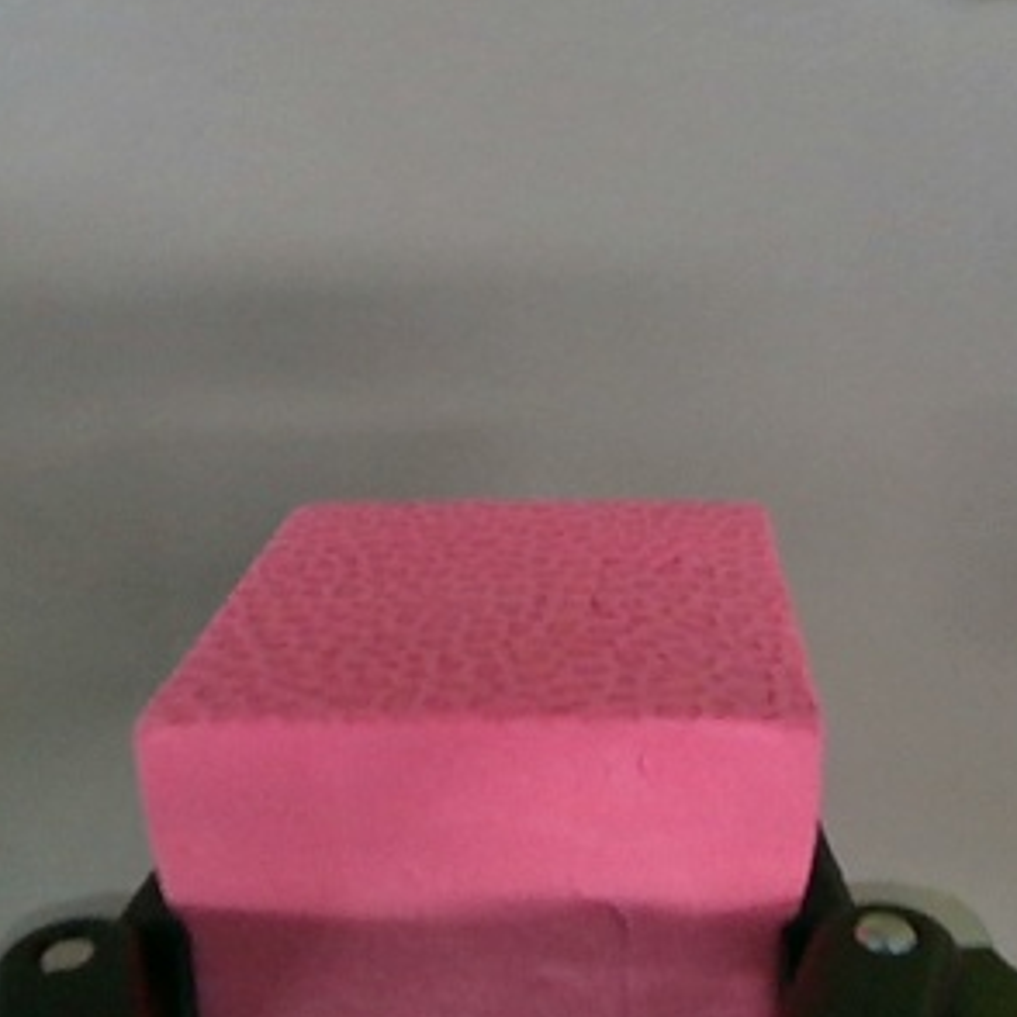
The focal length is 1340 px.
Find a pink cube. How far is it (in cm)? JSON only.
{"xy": [479, 766], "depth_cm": 11.9}
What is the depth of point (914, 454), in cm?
35.1
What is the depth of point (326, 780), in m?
0.119
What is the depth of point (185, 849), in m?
0.121
